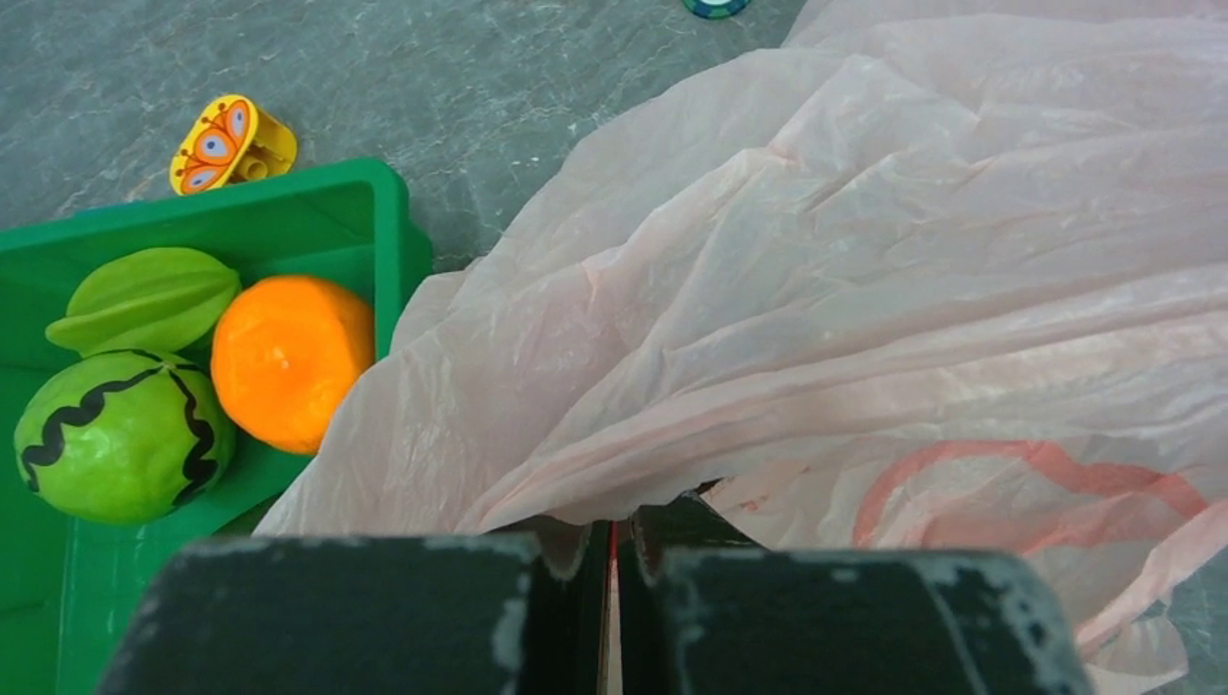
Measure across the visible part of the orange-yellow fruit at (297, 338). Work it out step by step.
Physical span ≈ 7.4 cm
Edges: (242, 426), (332, 284)
Span in pixels = √((332 - 242)² + (426 - 284)²) = 168 px
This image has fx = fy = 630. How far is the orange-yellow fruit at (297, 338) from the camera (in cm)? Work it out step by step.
Distance from the camera = focal length × physical span / span in pixels = 630 × 7.4 / 168 = 27.8 cm
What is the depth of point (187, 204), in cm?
29.3
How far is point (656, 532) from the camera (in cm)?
8.0
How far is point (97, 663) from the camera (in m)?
0.321
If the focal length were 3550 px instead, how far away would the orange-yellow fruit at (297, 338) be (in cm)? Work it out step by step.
Distance from the camera = focal length × physical span / span in pixels = 3550 × 7.4 / 168 = 156.4 cm
